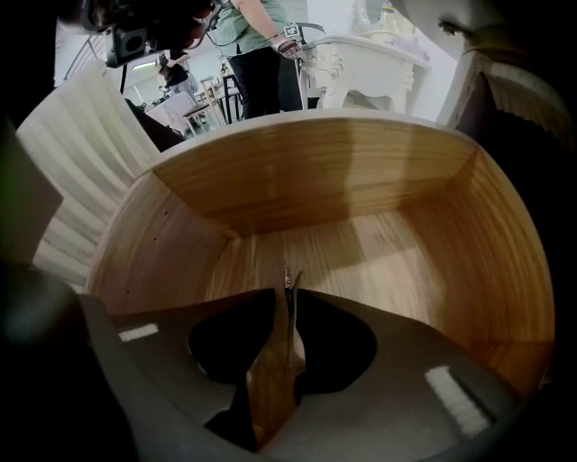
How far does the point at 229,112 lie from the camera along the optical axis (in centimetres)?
138.2

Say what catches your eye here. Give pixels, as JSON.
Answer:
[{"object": "open drawer", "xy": [343, 171]}]

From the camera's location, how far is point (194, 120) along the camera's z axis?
1948 millimetres
